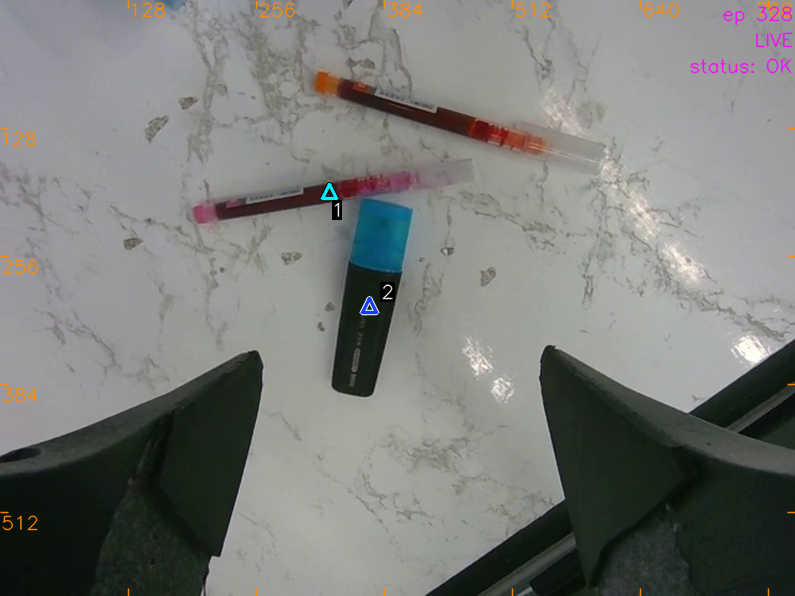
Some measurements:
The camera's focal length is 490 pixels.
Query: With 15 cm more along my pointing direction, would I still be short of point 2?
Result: No.
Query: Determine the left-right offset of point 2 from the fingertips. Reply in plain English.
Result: From here, 1.6 cm to the left.
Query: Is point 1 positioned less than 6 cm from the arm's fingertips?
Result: No.
